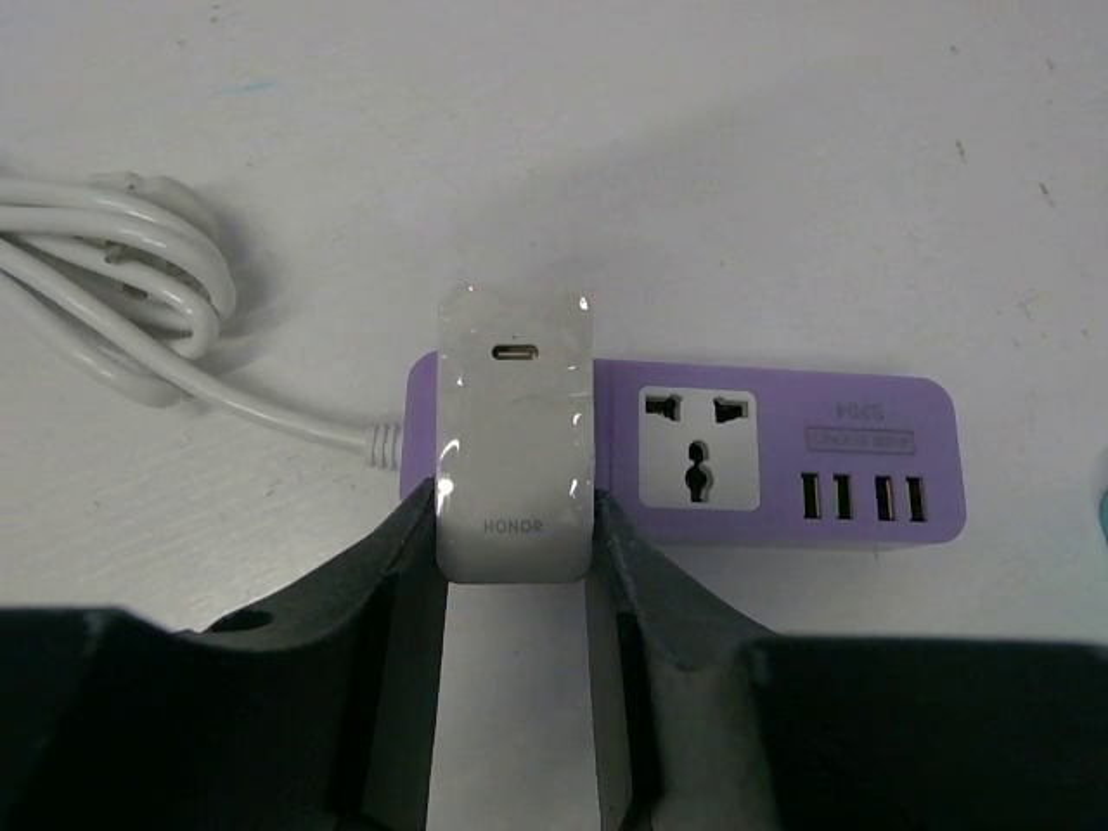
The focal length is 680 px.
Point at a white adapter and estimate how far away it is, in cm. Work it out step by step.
Pixel: (513, 471)
Opposite edges: (437, 434), (592, 434)
Size in the image = 592 - 437 = 155 px
Actual size ~ 3.0 cm
Depth = focal length * actual size / size in the image = 680 * 3.0 / 155 = 13.2 cm
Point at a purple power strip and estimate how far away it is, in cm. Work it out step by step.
Pixel: (875, 431)
Opposite edges: (776, 543), (782, 371)
Size in the image = sqrt((782 - 776)**2 + (543 - 371)**2) = 172 px
Actual size ~ 4.8 cm
Depth = focal length * actual size / size in the image = 680 * 4.8 / 172 = 19.0 cm
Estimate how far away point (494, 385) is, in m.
0.133
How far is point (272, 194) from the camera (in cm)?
22.0
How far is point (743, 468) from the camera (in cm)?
18.3
